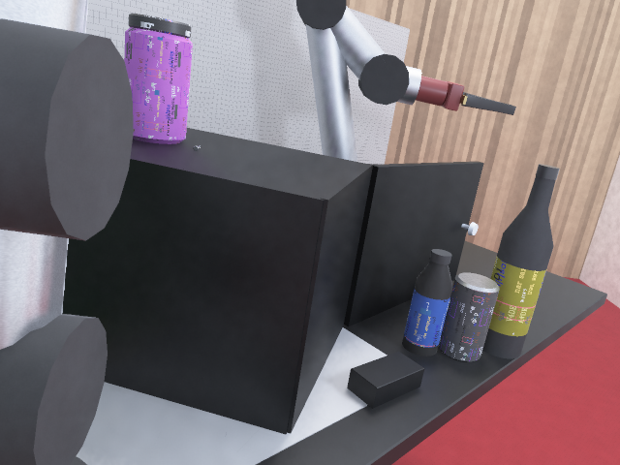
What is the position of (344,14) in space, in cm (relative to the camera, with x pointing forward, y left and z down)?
(93.1, -6.6, -41.2)

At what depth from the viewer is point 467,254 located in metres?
1.250

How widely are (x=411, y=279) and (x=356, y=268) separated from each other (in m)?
0.180

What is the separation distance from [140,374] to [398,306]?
0.473m

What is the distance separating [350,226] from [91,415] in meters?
0.353

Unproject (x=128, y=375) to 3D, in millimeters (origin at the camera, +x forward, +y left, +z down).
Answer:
(569, 201, 159)

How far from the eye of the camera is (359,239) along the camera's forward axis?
0.740 meters

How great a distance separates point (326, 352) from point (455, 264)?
1.520 feet

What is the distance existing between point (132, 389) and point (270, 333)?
188 millimetres

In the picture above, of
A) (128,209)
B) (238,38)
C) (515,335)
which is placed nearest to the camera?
(128,209)

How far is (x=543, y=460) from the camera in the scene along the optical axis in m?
1.773

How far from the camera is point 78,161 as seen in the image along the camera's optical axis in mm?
246

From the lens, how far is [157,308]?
535mm

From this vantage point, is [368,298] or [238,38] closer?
[368,298]

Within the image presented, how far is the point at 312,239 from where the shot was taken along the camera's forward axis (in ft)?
1.532

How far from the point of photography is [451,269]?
3.325ft

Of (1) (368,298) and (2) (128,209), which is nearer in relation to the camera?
(2) (128,209)

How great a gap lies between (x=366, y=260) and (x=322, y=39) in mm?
455

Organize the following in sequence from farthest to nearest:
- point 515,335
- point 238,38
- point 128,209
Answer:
point 238,38 > point 515,335 > point 128,209

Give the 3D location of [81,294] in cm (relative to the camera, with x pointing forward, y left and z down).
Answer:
(55.7, 24.5, 6.7)

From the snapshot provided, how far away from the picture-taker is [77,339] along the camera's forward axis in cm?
33.3

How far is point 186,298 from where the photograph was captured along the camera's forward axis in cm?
52.2
